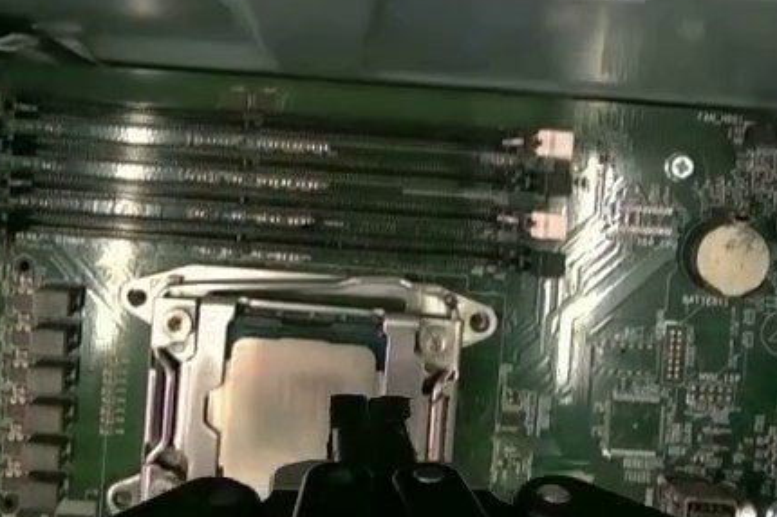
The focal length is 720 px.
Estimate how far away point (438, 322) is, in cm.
19.2
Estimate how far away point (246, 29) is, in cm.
13.9
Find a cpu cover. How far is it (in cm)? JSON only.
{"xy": [291, 391], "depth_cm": 18.9}
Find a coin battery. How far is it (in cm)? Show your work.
Location: (730, 252)
Edges: (691, 259), (770, 259)
Span in the image = 770 - 691 = 79 px
Actual span ~ 2.2 cm
Depth = focal length * actual span / span in the image = 720 * 2.2 / 79 = 20.1 cm
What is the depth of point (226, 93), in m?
0.196
